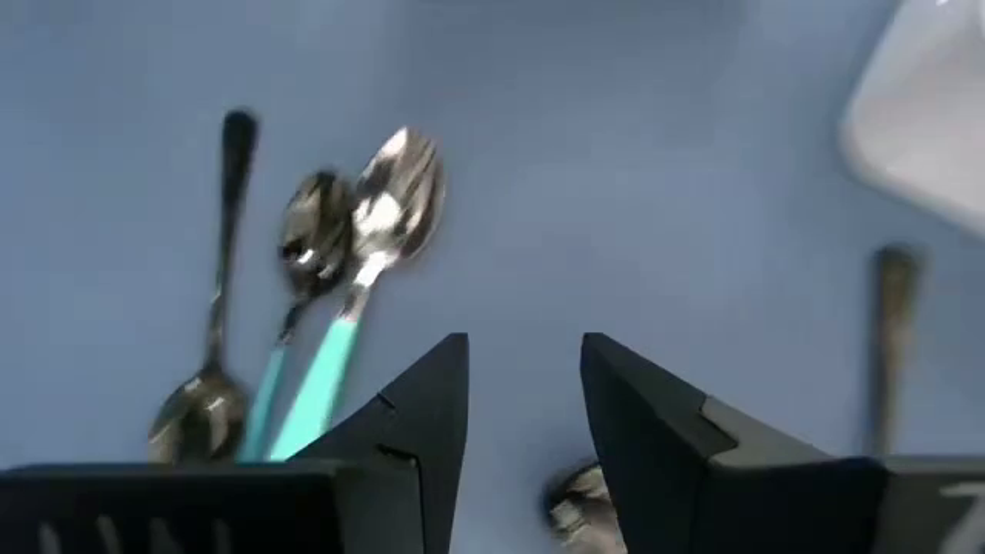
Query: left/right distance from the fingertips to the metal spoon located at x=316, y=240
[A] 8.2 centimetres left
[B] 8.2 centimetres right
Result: A
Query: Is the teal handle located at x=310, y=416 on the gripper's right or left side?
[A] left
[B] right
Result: A
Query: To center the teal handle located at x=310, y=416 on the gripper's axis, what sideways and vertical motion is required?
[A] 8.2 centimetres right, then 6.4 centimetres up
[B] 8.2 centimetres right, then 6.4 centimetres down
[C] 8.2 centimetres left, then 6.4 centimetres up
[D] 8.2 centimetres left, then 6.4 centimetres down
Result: D
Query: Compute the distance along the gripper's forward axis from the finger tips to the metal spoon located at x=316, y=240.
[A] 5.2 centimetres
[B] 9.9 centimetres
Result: B
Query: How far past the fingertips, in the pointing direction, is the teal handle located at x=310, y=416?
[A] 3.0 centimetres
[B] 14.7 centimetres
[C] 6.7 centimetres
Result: C
